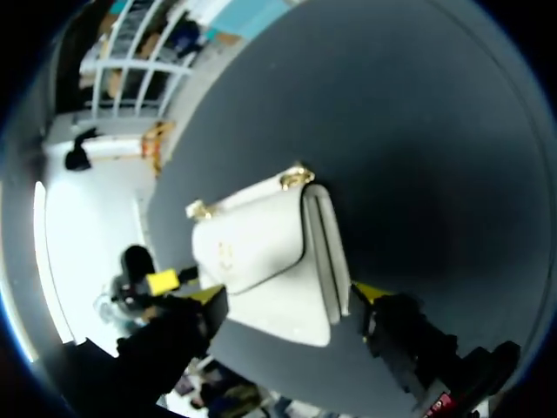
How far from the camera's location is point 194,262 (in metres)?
0.39

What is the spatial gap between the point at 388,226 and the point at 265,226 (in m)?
0.10

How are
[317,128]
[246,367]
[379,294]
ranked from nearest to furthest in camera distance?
[379,294] → [317,128] → [246,367]

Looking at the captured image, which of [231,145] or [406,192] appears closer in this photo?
[406,192]

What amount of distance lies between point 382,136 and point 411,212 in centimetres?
6.7

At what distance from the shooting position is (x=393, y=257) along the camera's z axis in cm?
13.9

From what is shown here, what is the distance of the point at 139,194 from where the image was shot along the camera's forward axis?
2129mm

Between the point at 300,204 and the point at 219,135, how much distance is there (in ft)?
0.70

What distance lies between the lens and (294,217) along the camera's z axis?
13.0 centimetres

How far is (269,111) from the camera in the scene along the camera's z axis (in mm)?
197

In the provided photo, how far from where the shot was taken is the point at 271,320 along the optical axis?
157 mm

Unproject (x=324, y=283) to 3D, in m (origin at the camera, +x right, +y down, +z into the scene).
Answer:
(0.028, 0.051, 0.133)

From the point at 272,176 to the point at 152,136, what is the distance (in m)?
3.36

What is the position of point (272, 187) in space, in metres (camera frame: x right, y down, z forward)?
(-0.015, -0.031, 0.195)

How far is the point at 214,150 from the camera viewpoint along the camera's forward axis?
276 millimetres

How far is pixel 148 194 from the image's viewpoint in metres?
2.26

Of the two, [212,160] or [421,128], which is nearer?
[421,128]

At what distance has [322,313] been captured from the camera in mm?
124

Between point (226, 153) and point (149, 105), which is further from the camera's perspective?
point (149, 105)

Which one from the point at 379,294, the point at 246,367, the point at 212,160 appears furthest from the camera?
the point at 246,367

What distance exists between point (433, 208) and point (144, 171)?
333.3 centimetres

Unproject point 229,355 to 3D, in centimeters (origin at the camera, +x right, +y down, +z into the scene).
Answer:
(-16.9, 40.5, 41.1)

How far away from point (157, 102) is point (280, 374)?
13.485ft
